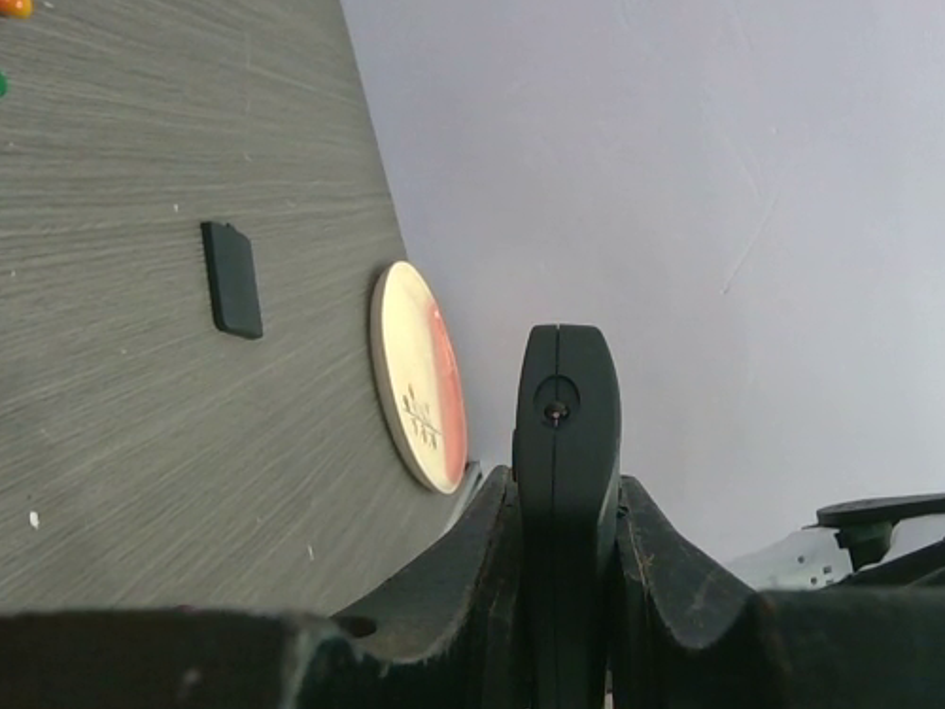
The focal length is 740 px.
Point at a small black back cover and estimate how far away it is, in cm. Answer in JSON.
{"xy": [227, 248], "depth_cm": 38.3}
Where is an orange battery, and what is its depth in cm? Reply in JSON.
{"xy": [17, 0], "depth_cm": 26.3}
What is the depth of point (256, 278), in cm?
41.6
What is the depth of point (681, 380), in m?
0.795
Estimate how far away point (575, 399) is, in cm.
9.8
